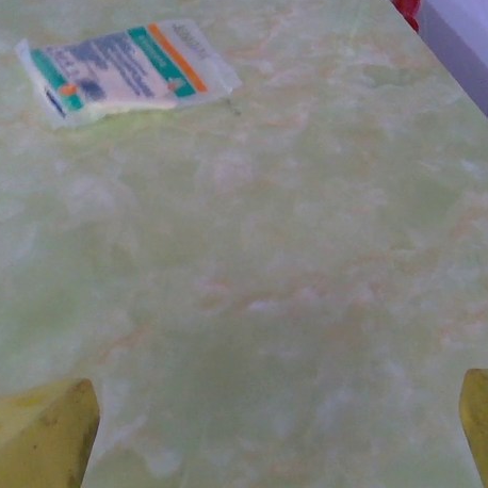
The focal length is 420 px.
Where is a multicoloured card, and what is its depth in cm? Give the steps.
Position in the image: (124, 67)
Edge pixels: (34, 84), (223, 59)
Size in the image = sqrt((223 - 34)**2 + (84 - 59)**2) = 191 px
Physical size ~ 12.6 cm
Distance = focal length * physical size / size in the image = 420 * 12.6 / 191 = 27.7 cm
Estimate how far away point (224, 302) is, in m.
0.200
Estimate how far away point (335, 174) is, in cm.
25.7
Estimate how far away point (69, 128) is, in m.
0.245
